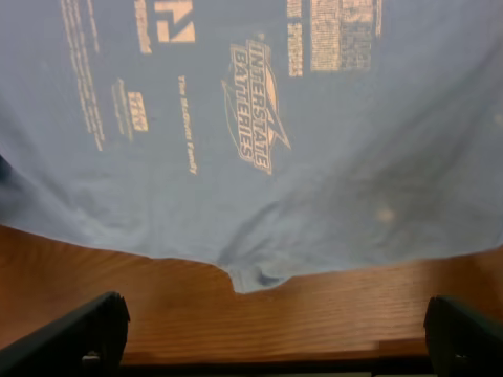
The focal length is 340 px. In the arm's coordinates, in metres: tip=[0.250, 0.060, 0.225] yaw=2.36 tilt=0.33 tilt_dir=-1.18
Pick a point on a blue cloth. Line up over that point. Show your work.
Blue cloth: pixel (275, 139)
Going straight down, the gripper lands at: (354, 153)
Gap right in the picture ≈ -0.075 m
Gap up in the picture ≈ 0.007 m
Picture right, in the arm's axes = (cos(yaw), sin(yaw)) = (cos(2.36), sin(2.36)) = (-0.710, 0.704)
Picture up, in the arm's axes = (-sin(yaw), cos(yaw)) = (-0.704, -0.710)
Move = gap right × picture right + gap up × picture up = -0.075 × (-0.710, 0.704) + 0.007 × (-0.704, -0.710) = (0.048, -0.058) m
Goal = tip + move = (0.250, 0.060) + (0.048, -0.058) = (0.298, 0.002) m
Distance to move = √(0.048² + (-0.058)²) = 0.075 m
Lined up to begin with (within 0.02 m)? 0.075 ≥ 0.02, so no
